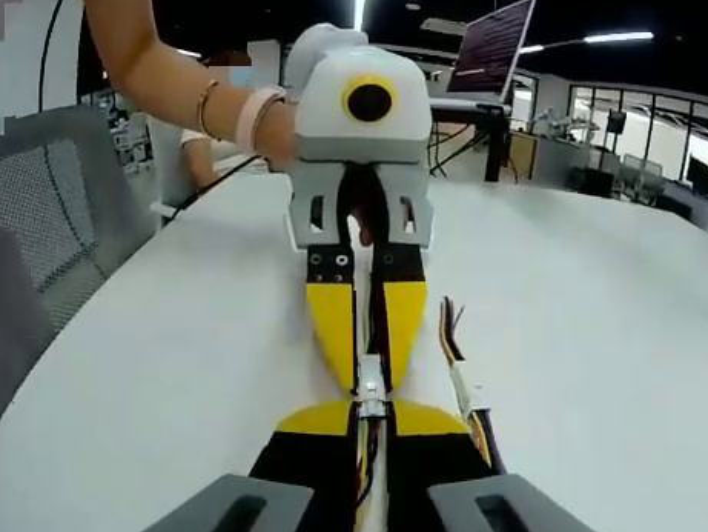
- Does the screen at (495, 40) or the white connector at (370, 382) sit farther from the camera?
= screen
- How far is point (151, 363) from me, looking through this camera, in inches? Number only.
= 6.0
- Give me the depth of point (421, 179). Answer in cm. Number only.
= 18.1
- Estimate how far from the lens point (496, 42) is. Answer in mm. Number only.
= 504
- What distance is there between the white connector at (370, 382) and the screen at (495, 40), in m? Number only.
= 0.706
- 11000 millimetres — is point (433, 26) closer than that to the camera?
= Yes.
